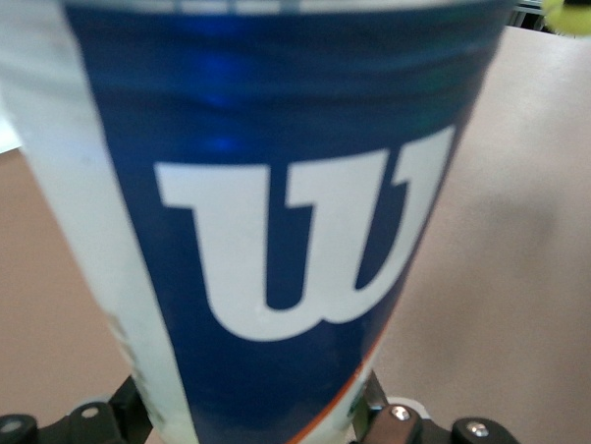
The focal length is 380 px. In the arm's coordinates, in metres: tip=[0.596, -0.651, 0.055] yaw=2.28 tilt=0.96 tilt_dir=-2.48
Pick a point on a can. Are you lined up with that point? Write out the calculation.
Can: at (239, 157)
Going straight down, the gripper lands at: (256, 435)
Error right in the picture ~ -0.001 m
Error up in the picture ~ -0.037 m (measured parallel to the ground, though from here the point appears above the landing spot)
Picture right, in the arm's axes = (cos(yaw), sin(yaw)) = (cos(2.28), sin(2.28)) = (-0.651, 0.759)
Picture up, in the arm's axes = (-sin(yaw), cos(yaw)) = (-0.759, -0.651)
Move = error right * picture right + error up * picture up = -0.001 * (-0.651, 0.759) + (-0.037) * (-0.759, -0.651) = (0.029, 0.023) m
Target = tip + move = (0.596, -0.651) + (0.029, 0.023) = (0.625, -0.628) m
Length of the move = sqrt(0.029**2 + 0.023**2) = 0.037 m
Lined up (within 0.02 m)? 0.037 >= 0.02, so no
